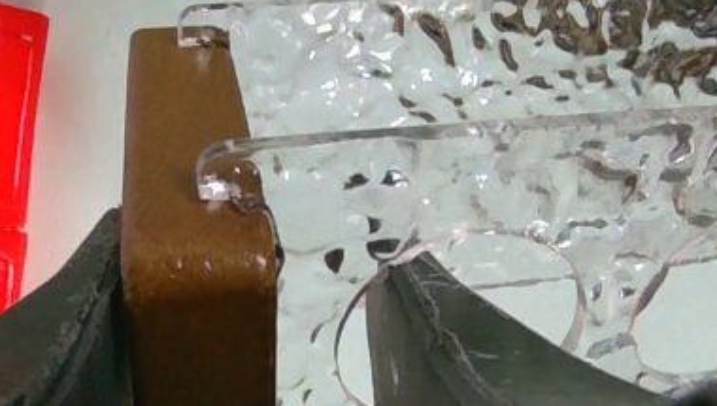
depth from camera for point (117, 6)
Somewhere near 46 centimeters.
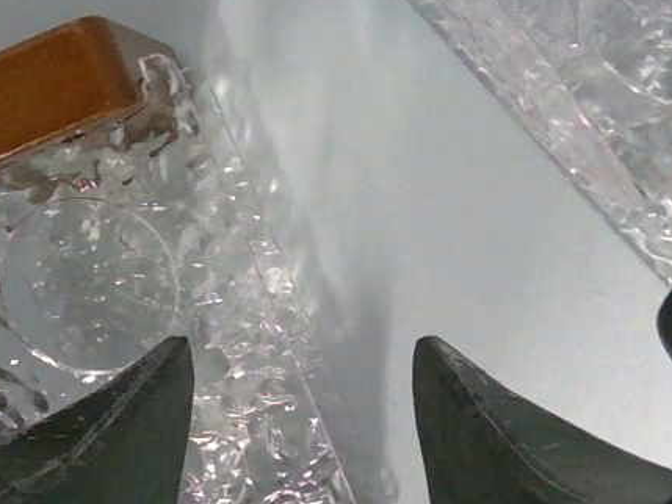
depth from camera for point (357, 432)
Somewhere near 23 centimeters.
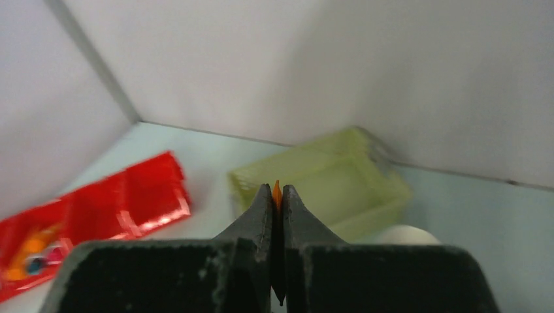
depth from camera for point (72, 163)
Somewhere near 83 centimeters.
